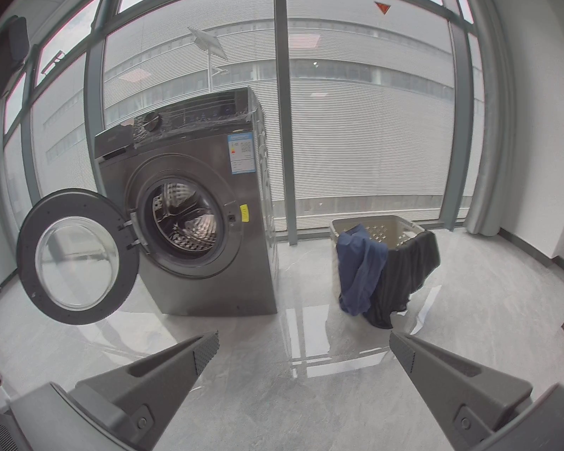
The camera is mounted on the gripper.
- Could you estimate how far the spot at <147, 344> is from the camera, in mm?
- Its depth is about 624 millimetres.
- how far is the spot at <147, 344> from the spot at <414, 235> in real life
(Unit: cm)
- 129.8 centimetres or so.
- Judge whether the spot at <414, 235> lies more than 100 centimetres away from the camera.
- no
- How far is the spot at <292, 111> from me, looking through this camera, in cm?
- Approximately 114.4 centimetres.
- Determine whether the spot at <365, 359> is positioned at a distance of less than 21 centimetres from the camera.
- no
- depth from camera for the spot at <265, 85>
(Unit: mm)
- The depth is 1038 millimetres.
